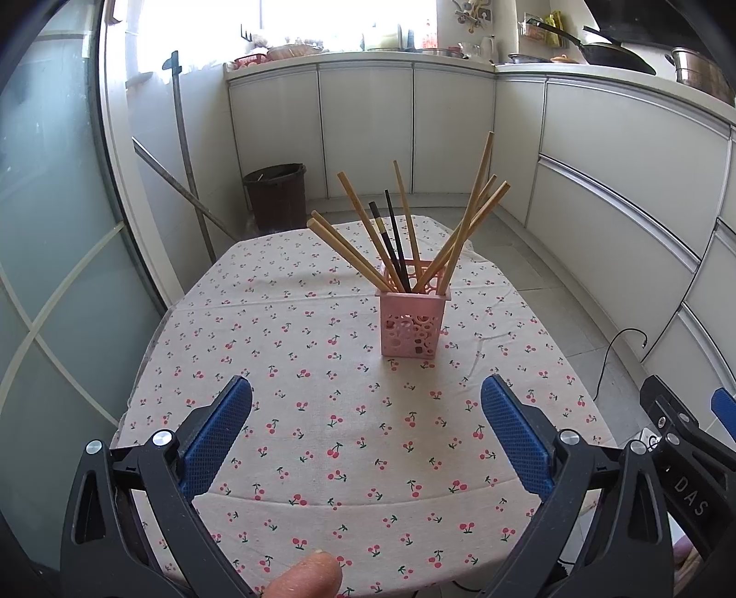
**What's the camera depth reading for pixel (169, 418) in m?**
Roughly 0.272m.

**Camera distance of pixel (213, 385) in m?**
Roughly 0.317m.

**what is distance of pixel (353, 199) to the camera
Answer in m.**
Roughly 0.285m.

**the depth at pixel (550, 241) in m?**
Roughly 0.875m.

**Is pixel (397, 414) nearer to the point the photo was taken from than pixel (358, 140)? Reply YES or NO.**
YES.

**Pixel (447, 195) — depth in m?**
Roughly 1.329m.

